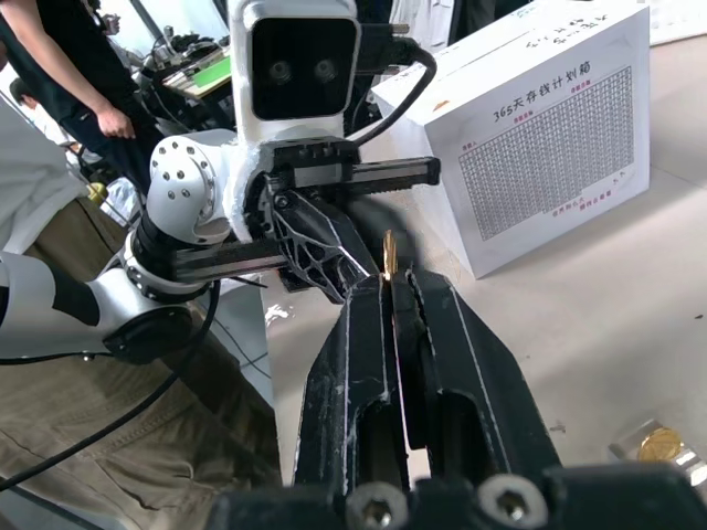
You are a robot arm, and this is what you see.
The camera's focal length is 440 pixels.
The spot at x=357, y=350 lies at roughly 2.7 in from the camera.
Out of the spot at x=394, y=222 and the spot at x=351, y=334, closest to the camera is the spot at x=351, y=334.
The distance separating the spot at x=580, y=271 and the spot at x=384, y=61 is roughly 10.7 in.
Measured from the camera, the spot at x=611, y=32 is 10.9 in away.
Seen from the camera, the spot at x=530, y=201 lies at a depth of 13.2 in.
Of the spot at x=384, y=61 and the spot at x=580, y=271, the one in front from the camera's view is the spot at x=384, y=61.
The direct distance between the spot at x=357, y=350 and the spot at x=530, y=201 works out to 12.1 in.
